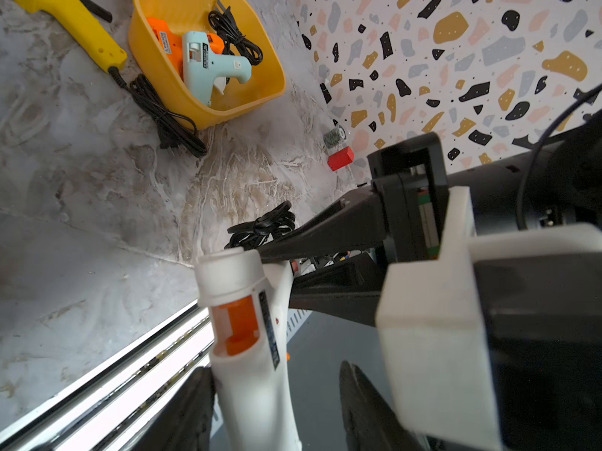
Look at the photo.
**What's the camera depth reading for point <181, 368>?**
approx. 27.7 cm

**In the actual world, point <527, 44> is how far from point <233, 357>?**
approx. 81.1 cm

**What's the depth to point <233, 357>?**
approx. 8.4 cm

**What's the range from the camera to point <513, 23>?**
approx. 59.0 cm

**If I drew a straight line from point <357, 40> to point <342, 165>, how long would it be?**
approx. 33.9 cm

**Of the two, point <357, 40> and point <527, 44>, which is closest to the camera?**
point <527, 44>

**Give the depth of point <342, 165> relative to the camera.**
approx. 65.7 cm

